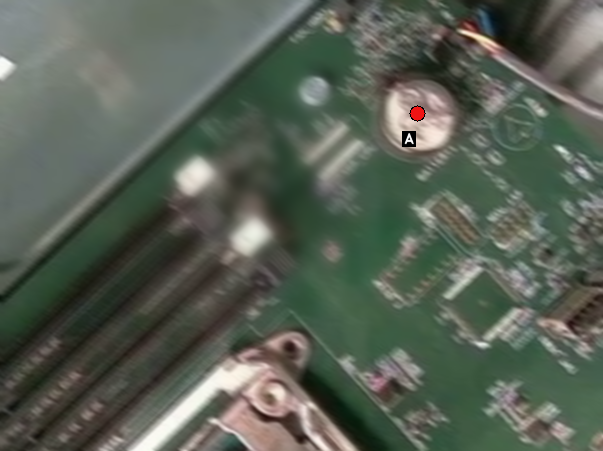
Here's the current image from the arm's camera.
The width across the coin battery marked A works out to 21 mm.
